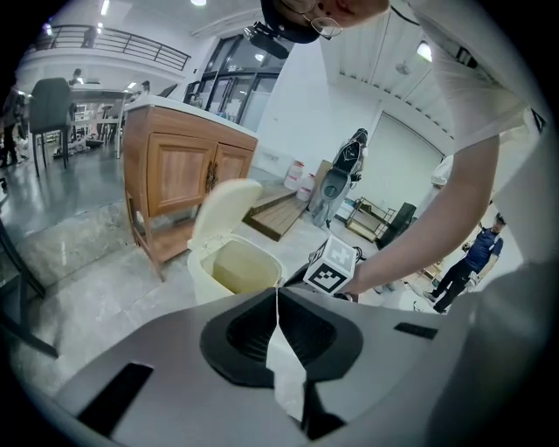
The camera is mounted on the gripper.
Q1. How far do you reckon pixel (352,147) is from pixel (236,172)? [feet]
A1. Estimated: 5.9 feet.

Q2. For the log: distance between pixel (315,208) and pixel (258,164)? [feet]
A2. I'd say 5.7 feet.

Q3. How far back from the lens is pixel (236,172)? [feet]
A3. Around 2.2 feet.

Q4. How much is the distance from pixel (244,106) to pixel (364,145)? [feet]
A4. Close to 11.2 feet.

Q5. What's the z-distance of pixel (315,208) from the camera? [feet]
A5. It's 7.3 feet away.

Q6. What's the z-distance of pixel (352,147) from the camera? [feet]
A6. Approximately 5.2 feet.

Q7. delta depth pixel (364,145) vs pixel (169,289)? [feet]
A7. Around 3.1 feet, I think.

